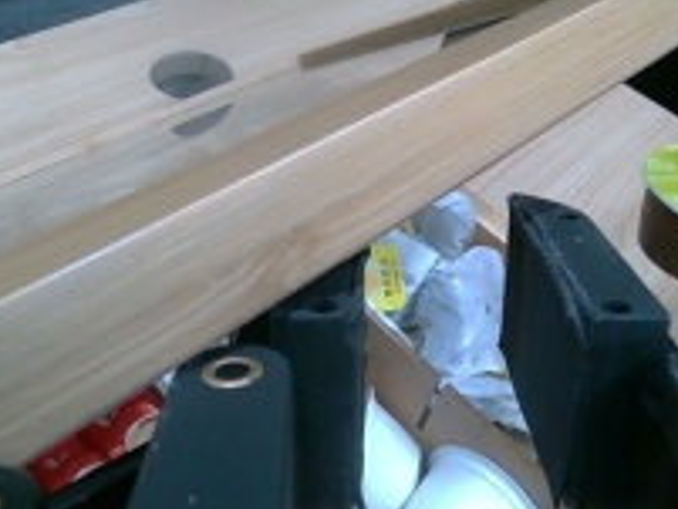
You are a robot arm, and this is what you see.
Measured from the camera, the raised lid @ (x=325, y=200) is eight centimetres away.
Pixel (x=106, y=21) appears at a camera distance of forty-seven centimetres.
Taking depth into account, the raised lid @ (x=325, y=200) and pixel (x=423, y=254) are twenty-one centimetres apart.
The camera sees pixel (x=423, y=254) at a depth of twenty-nine centimetres.
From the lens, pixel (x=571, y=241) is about nine centimetres away.
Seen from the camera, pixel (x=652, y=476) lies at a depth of seven centimetres.
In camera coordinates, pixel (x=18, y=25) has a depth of one hundred fifty centimetres.
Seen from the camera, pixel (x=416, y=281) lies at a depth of twenty-nine centimetres.
